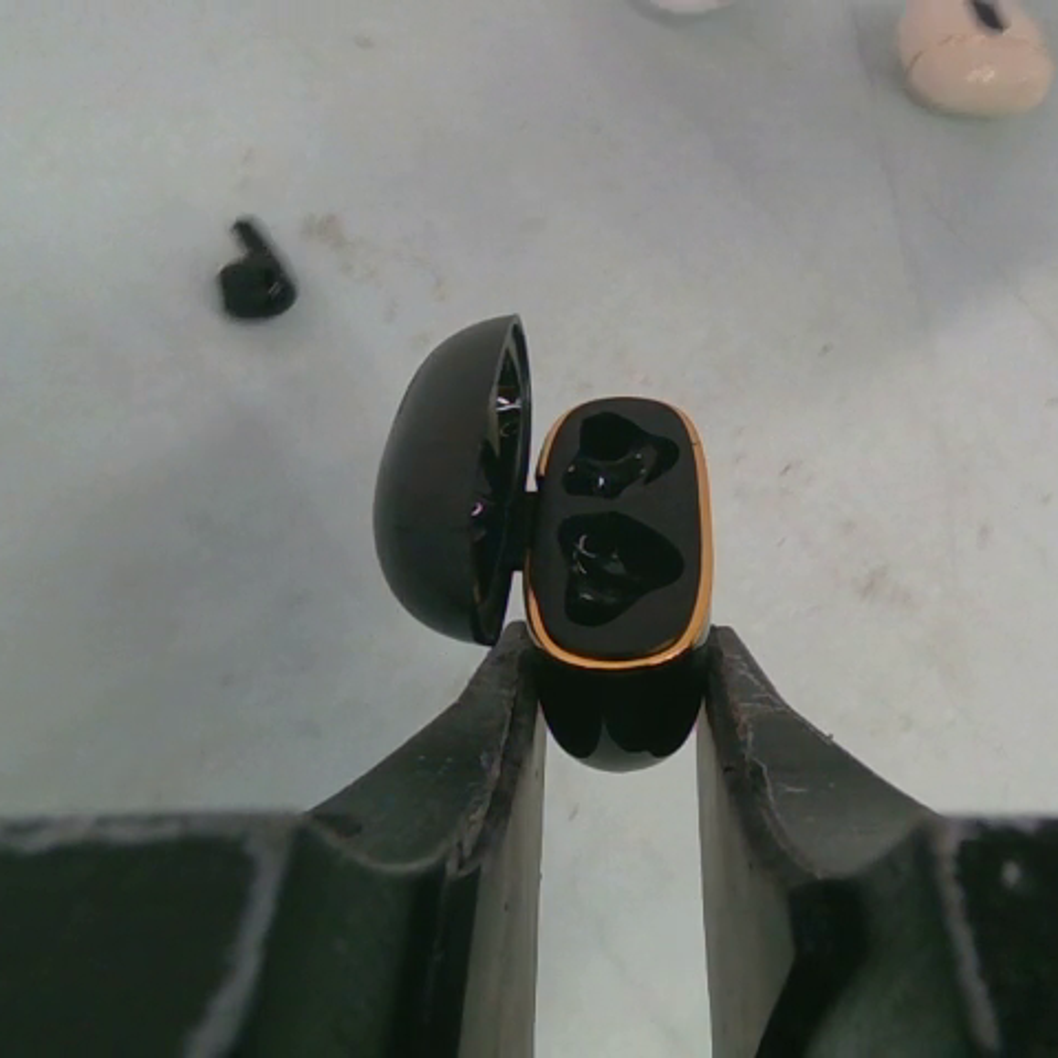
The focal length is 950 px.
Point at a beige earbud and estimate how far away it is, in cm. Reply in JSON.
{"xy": [975, 51], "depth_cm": 31.3}
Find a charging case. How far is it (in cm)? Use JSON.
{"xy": [616, 563], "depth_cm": 11.5}
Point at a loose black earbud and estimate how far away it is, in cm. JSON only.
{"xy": [254, 274], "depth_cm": 22.6}
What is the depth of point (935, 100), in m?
0.322
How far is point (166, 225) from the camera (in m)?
0.234
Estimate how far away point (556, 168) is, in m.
0.274
